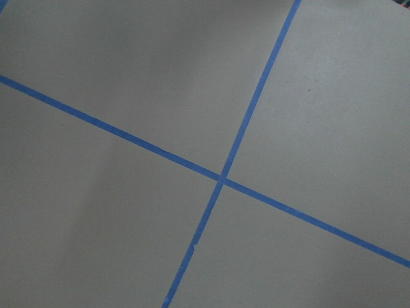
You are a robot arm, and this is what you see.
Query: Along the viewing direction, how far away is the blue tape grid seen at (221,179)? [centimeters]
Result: Relative to the camera, the blue tape grid seen at (221,179) sits at a depth of 44.1 cm.
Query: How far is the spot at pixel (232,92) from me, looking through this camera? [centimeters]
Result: The spot at pixel (232,92) appears at a camera distance of 45.7 cm.
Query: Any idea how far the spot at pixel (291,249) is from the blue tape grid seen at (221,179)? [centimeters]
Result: The spot at pixel (291,249) and the blue tape grid seen at (221,179) sit about 14.6 cm from each other.
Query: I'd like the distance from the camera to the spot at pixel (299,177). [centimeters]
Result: Seen from the camera, the spot at pixel (299,177) lies at a depth of 45.4 cm.
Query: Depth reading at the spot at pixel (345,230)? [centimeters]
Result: The distance from the camera to the spot at pixel (345,230) is 45.4 cm.
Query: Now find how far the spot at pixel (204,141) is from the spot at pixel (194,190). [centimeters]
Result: From the spot at pixel (194,190) to the spot at pixel (204,141) it is 7.3 cm.
